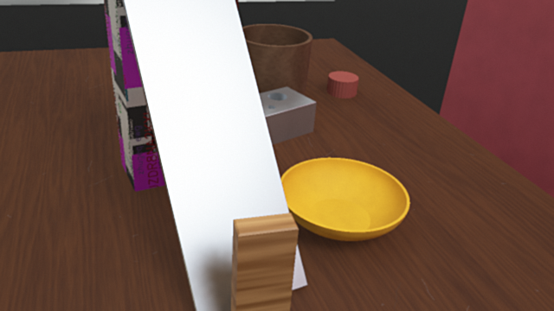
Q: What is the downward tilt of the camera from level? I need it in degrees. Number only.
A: 30
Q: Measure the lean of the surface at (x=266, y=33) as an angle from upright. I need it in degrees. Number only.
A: 1
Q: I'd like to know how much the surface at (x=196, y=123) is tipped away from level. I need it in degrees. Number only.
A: 50
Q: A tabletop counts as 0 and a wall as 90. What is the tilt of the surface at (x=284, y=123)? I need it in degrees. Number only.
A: 90
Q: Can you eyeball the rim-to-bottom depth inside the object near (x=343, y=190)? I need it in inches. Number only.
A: 0.9
